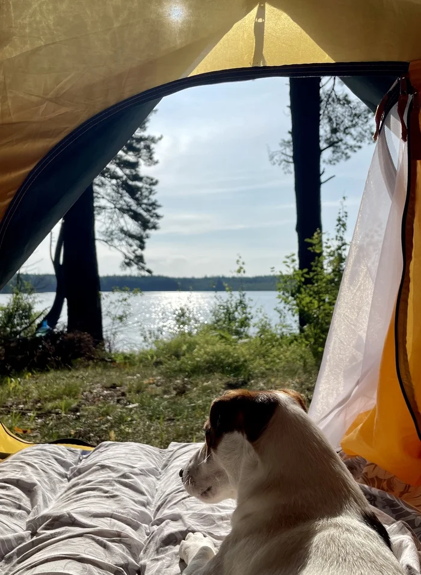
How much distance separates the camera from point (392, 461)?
2.29 metres

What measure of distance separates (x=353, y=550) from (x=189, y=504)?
1.16 m

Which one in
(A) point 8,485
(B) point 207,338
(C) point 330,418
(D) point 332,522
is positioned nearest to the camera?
(D) point 332,522

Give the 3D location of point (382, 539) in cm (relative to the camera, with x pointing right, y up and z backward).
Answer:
(41, -60, -115)

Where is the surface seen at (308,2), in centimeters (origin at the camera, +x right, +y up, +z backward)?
(47, 137, -232)

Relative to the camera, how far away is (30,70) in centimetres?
233

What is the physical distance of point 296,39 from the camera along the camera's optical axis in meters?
2.48

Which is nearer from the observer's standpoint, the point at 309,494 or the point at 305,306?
the point at 309,494

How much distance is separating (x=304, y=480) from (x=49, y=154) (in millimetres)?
1982

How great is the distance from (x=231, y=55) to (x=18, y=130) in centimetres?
117

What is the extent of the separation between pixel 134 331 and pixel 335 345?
298 cm

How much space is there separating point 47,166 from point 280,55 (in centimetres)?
133

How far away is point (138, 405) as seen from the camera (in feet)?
14.0

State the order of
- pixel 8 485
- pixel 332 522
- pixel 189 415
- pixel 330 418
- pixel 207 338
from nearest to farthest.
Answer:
1. pixel 332 522
2. pixel 8 485
3. pixel 330 418
4. pixel 189 415
5. pixel 207 338

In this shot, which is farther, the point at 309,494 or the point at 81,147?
the point at 81,147

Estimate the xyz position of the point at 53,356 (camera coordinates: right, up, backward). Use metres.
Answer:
(-1.58, -0.70, -4.86)

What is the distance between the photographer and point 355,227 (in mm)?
2615

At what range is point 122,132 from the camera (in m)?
2.68

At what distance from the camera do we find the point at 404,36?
221 cm

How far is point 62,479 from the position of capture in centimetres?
243

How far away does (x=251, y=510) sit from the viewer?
134 centimetres

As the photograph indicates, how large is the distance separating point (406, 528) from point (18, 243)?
2173 mm

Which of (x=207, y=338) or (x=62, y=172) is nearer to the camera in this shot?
(x=62, y=172)
